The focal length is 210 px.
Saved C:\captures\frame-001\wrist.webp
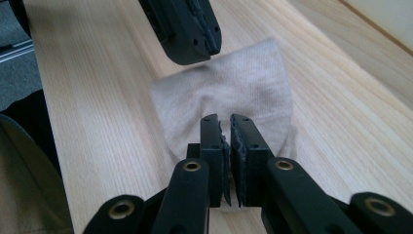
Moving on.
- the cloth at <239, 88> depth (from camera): 0.106 m
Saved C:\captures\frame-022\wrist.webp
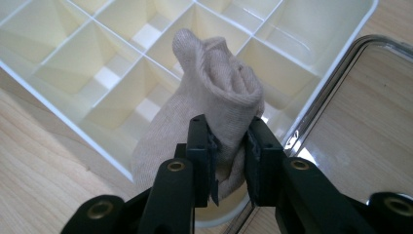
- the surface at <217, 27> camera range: 0.183 m
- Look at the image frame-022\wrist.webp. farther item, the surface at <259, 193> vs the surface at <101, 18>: The surface at <101, 18>
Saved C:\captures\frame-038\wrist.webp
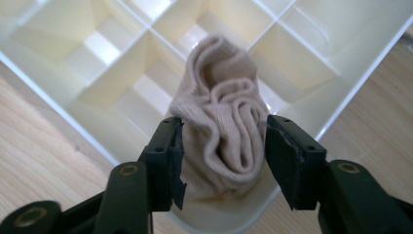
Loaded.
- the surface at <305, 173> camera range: 0.067 m
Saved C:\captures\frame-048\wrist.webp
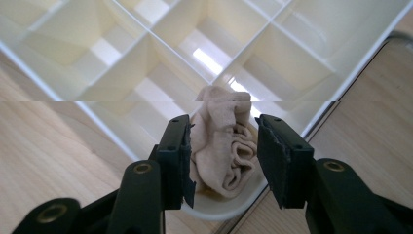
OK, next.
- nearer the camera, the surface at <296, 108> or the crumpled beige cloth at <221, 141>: The crumpled beige cloth at <221, 141>
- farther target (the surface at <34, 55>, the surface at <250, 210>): The surface at <250, 210>
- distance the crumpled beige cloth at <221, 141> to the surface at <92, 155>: 0.122 m
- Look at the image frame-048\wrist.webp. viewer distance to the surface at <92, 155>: 0.176 m
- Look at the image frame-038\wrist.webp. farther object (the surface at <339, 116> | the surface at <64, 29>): The surface at <339, 116>
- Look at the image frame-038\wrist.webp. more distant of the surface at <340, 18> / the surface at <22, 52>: The surface at <340, 18>
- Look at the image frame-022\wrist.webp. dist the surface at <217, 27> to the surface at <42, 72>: 0.146 m
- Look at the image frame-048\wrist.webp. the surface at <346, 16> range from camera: 0.176 m
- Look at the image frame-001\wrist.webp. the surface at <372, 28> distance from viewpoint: 0.186 m
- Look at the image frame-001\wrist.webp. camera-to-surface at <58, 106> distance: 0.164 m
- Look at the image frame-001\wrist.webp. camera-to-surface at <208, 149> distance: 0.068 m
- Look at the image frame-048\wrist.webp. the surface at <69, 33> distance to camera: 0.165 m
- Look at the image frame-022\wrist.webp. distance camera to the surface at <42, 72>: 0.165 m
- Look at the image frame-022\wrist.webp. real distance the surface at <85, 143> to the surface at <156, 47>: 0.109 m
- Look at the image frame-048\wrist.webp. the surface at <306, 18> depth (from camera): 0.201 m
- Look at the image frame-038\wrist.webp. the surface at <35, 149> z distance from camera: 0.168 m
